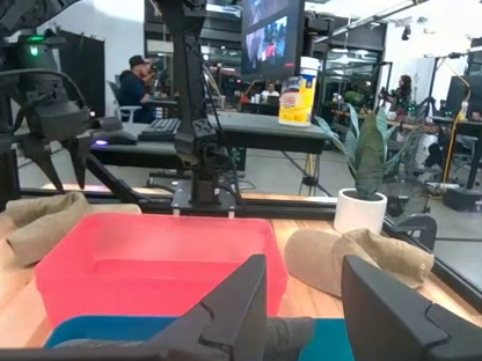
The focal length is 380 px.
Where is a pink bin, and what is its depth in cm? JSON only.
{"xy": [134, 264], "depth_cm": 53.1}
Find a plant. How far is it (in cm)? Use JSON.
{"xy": [364, 146], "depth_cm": 66.0}
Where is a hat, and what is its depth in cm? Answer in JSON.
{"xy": [318, 249], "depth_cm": 56.0}
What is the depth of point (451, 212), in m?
3.860
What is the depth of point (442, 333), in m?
0.063
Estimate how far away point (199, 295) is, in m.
0.383
